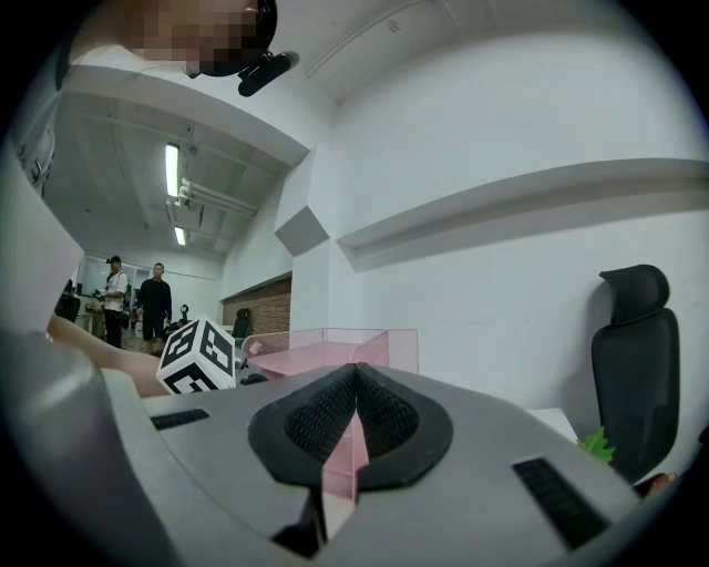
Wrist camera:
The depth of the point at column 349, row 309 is eighty-seven centimetres.
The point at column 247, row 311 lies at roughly two hundred twenty-three centimetres from the camera.
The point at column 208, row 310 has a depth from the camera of four hundred thirty-eight centimetres.
